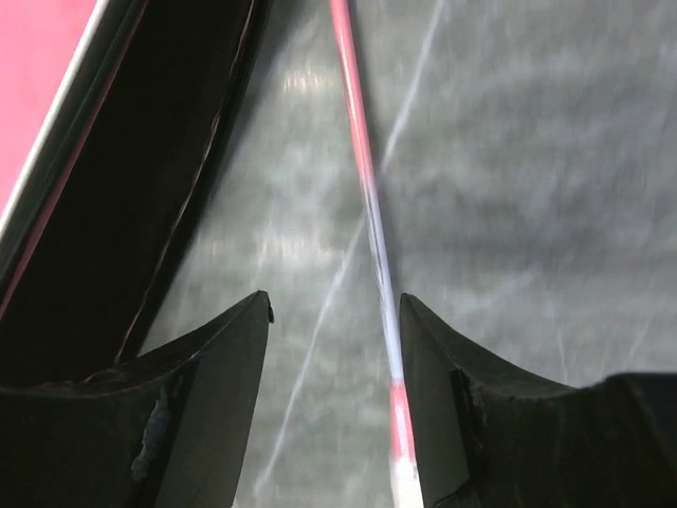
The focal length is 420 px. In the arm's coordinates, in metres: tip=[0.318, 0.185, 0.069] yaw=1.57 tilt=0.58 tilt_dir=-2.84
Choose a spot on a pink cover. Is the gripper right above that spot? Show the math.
Pink cover: pixel (40, 31)
Going straight down, the gripper lands at: (359, 253)
Gap right in the image ≈ -0.147 m
Gap up in the image ≈ 0.100 m
Image right, in the arm's axes = (cos(yaw), sin(yaw)) = (cos(1.57), sin(1.57)) = (0.001, 1.000)
Image up, in the arm's axes = (-sin(yaw), cos(yaw)) = (-1.000, 0.001)
Move = gap right × image right + gap up × image up = -0.147 × (0.001, 1.000) + 0.100 × (-1.000, 0.001) = (-0.100, -0.147) m
Target = tip + move = (0.318, 0.185) + (-0.100, -0.147) = (0.218, 0.038) m
Distance to move = √((-0.100)² + (-0.147)²) = 0.178 m
Lined up (within 0.02 m)? 0.178 ≥ 0.02, so no
